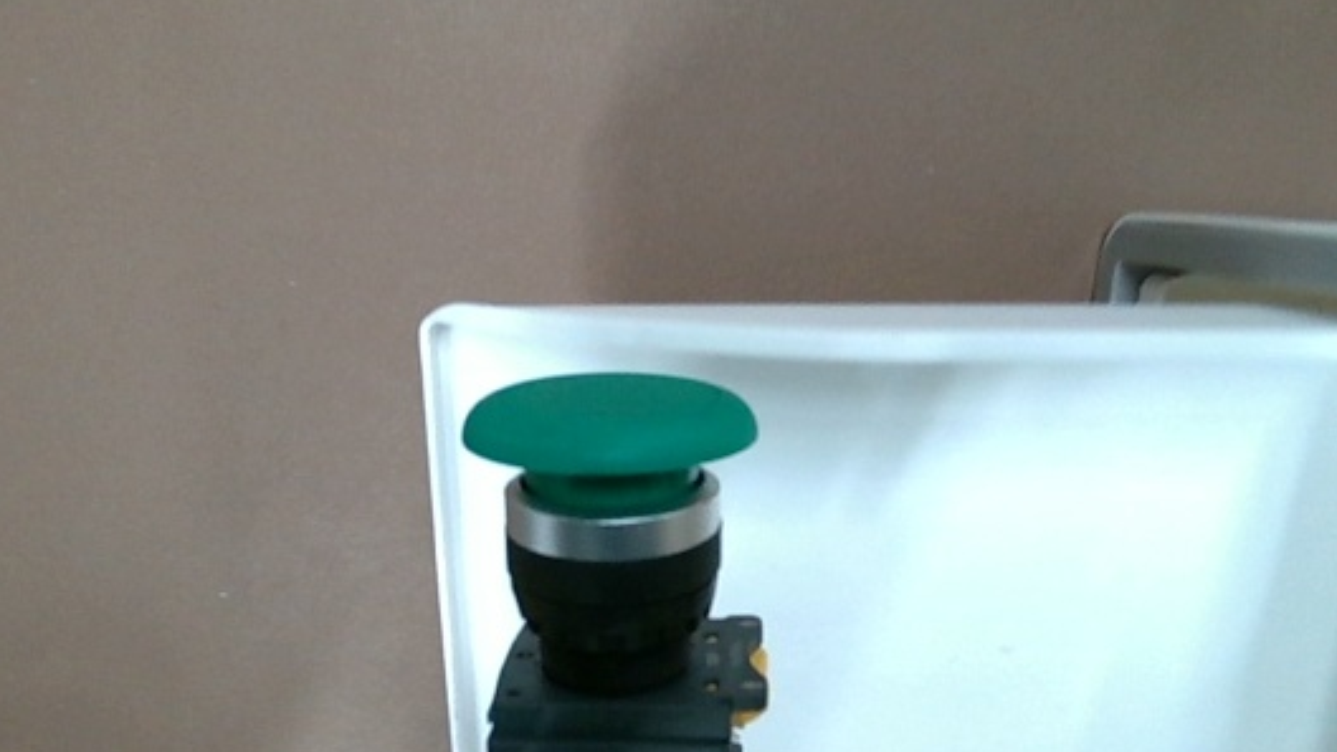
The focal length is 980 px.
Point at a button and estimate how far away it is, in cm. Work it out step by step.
Pixel: (608, 424)
Edge pixels: (467, 445), (748, 445)
Apparent span = 748 − 467 = 281 px
True span ≈ 3.6 cm
Depth = focal length × true span ÷ apparent span = 980 × 3.6 ÷ 281 = 12.6 cm
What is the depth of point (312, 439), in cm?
29.7
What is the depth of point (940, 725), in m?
0.26
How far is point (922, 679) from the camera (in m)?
0.26
